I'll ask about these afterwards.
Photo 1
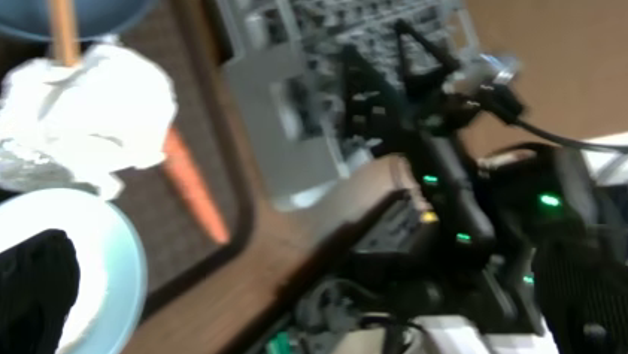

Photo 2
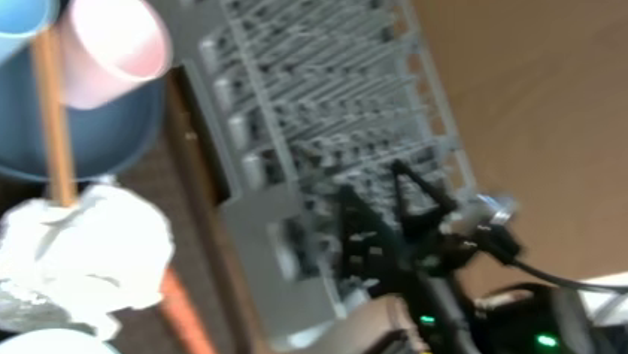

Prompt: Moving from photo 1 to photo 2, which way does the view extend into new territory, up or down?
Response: up

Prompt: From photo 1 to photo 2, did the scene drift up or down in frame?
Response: down

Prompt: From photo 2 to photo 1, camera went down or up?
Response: down

